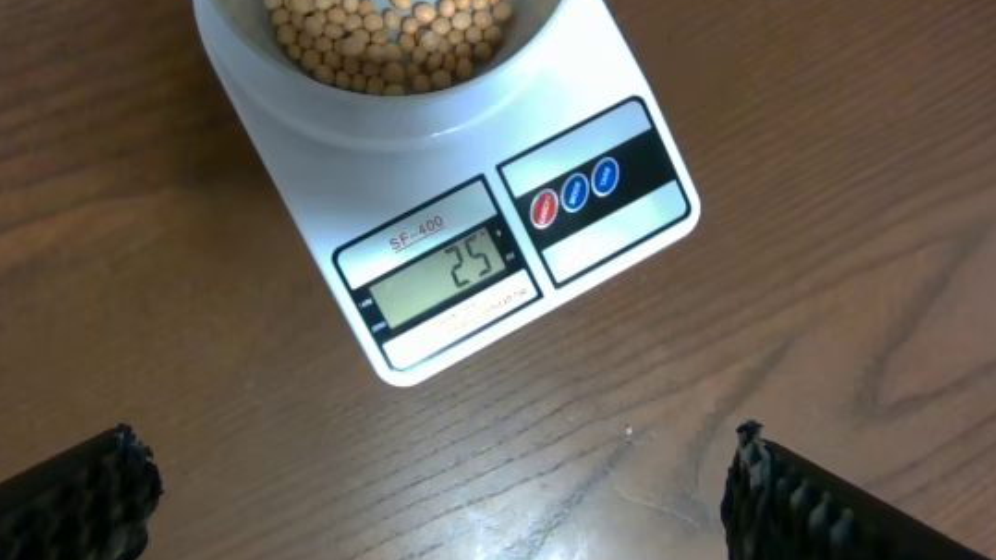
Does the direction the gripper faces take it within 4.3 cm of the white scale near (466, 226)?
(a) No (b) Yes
b
